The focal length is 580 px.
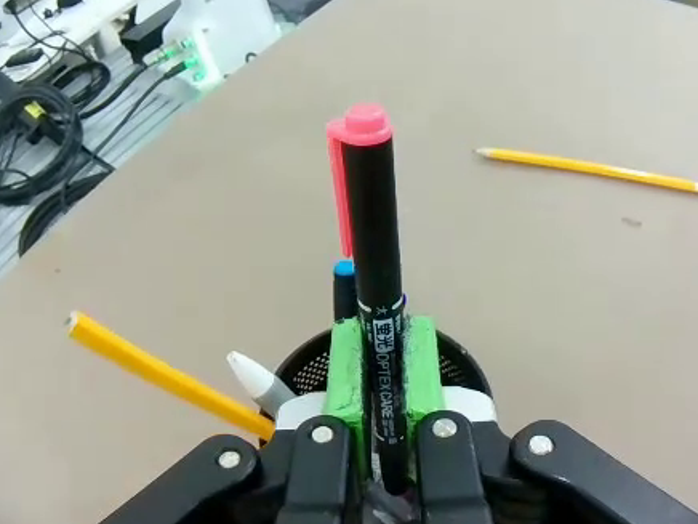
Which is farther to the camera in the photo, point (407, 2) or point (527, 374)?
point (407, 2)

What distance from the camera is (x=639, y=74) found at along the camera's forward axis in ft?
1.501

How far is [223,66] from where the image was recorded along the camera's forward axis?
0.779 m

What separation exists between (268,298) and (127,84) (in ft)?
1.863

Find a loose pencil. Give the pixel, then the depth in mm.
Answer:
(594,170), 384 mm

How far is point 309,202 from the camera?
1.363ft

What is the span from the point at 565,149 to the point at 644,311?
0.495 ft

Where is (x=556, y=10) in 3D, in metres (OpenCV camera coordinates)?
(0.220, -0.267, 0.553)

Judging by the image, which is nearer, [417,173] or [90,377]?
[90,377]

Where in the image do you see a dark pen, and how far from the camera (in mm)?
(375, 247), 113 mm

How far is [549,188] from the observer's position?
1.261 feet

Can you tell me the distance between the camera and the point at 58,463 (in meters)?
0.305

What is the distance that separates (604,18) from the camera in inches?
20.85

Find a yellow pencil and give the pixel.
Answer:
(162, 375)

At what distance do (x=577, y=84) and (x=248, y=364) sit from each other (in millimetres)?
397

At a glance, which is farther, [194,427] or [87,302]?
[87,302]

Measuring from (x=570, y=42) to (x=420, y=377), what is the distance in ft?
1.621

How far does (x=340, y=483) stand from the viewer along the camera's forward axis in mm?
89

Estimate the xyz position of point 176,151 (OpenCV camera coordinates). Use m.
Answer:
(-0.151, -0.095, 0.487)

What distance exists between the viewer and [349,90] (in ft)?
1.648

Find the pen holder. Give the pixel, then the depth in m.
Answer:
[460, 353], 0.192 m
